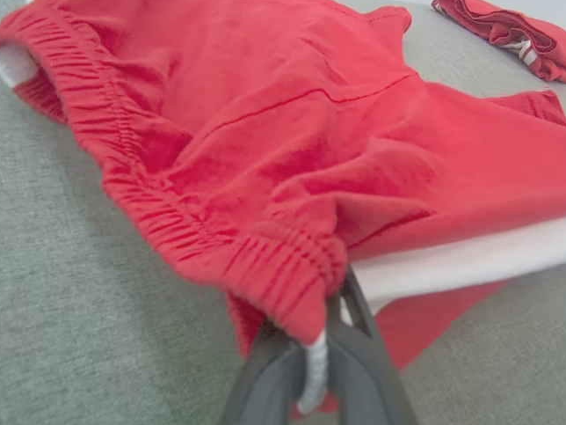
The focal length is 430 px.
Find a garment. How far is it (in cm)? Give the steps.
Pixel: (558, 56)
Edge pixels: (522, 59), (547, 22)
Apparent size = sqrt((547 - 522)**2 + (59 - 22)**2) = 45 px
Real size ~ 4.5 cm
Distance = focal length * real size / apparent size = 430 * 4.5 / 45 = 43.0 cm
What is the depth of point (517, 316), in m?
0.205
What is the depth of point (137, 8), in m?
0.214
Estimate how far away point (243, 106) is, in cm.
18.1
